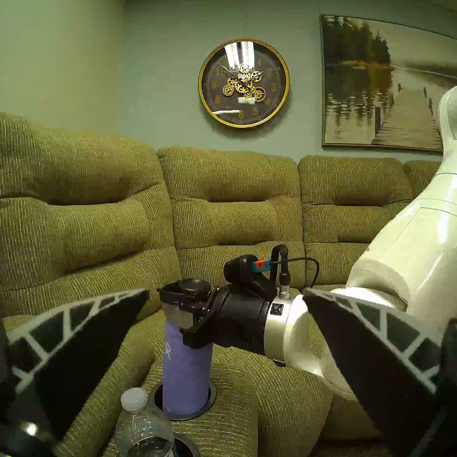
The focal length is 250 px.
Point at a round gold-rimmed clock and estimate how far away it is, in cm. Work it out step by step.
Location: (244, 74)
Edges: (198, 83), (289, 83)
Span in the image = 289 - 198 = 91 px
True span ≈ 59.9 cm
Depth = focal length * true span / span in the image = 250 * 59.9 / 91 = 164.6 cm
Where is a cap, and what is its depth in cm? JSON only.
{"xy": [135, 398], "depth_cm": 23.8}
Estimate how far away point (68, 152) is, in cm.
69.4
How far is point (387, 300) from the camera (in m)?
0.230
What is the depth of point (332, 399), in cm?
62.8
